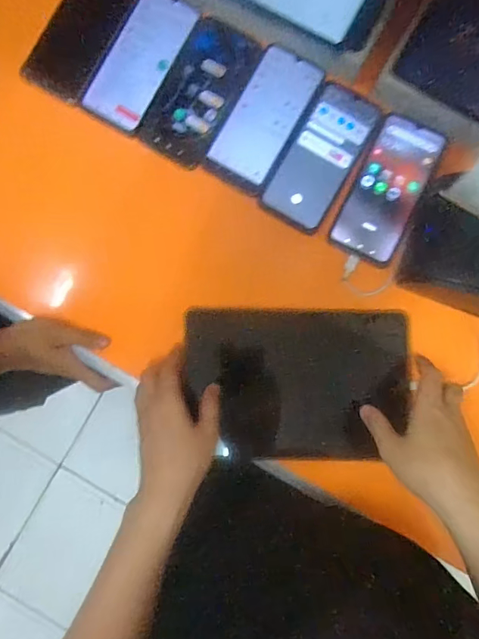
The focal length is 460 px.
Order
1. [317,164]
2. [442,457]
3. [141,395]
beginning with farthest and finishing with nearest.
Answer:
[317,164]
[141,395]
[442,457]

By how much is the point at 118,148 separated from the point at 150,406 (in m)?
0.291

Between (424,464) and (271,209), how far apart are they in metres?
0.306

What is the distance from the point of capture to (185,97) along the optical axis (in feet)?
1.685

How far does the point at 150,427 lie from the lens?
44.6cm

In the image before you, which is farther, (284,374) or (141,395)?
(284,374)

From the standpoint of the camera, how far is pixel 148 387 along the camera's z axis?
470mm

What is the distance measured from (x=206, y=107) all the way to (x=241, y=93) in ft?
0.139

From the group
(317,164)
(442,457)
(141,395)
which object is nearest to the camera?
(442,457)

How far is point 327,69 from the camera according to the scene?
512mm

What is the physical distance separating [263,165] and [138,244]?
0.168 meters

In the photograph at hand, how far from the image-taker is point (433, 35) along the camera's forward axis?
1.537 feet

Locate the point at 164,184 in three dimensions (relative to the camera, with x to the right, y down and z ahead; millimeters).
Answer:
(-86, -155, 522)

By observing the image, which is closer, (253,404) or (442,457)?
(442,457)

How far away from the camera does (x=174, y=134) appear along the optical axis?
518mm

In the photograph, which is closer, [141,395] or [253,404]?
[141,395]

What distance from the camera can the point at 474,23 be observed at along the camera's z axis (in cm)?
44.9

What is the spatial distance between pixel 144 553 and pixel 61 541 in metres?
1.127

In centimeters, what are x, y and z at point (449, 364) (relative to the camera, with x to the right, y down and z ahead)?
(24.3, 5.2, 53.7)

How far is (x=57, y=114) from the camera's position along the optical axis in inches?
19.94

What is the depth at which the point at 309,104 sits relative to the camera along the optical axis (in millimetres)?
517

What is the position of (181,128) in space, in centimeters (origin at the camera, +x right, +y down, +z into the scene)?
(-6.6, -21.5, 51.7)

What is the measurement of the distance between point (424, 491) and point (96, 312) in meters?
0.380
